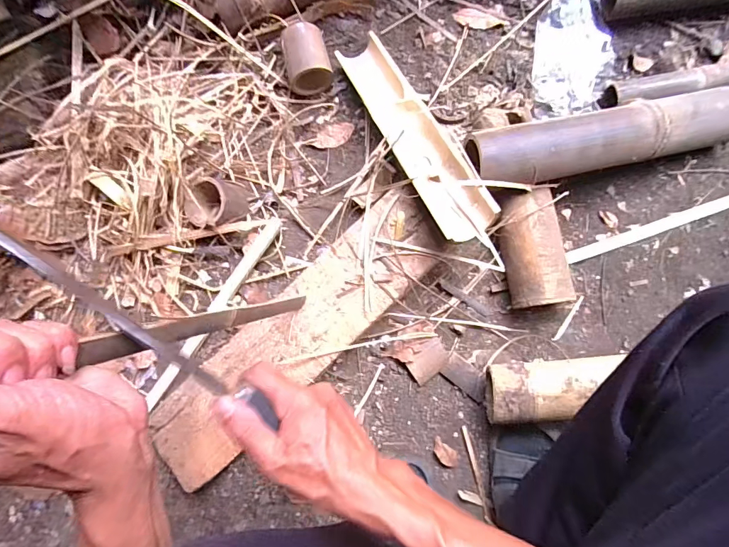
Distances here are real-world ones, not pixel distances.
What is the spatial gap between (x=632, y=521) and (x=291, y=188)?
58.0 cm

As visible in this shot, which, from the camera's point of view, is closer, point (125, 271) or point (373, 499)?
point (373, 499)

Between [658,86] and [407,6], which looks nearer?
[658,86]

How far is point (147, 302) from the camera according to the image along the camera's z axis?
636 mm

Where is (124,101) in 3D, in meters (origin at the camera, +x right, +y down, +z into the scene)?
(-0.347, -0.250, 0.622)

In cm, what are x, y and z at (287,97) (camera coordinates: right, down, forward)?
(-12.4, -28.8, 68.0)

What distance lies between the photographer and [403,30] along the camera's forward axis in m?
0.67

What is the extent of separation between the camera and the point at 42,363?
0.772 feet

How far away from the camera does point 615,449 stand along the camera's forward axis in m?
0.33

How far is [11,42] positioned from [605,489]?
3.283ft

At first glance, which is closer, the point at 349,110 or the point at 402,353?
the point at 402,353

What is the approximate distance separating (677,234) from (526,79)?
0.33 m

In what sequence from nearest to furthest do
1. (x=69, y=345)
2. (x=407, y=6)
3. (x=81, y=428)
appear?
1. (x=81, y=428)
2. (x=69, y=345)
3. (x=407, y=6)

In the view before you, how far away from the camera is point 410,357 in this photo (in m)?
0.59

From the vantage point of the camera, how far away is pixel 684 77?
1.857 ft

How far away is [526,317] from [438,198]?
0.22m

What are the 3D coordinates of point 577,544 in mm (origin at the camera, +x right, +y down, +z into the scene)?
(190, 241, 351)

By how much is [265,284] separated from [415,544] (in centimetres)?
43.6

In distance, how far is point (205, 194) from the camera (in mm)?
656

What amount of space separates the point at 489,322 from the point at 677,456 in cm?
32.7

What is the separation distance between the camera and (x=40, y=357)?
23.4 centimetres

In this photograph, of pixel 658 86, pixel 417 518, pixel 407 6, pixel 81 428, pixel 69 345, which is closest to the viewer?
pixel 81 428

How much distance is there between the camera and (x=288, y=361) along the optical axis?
56.3cm
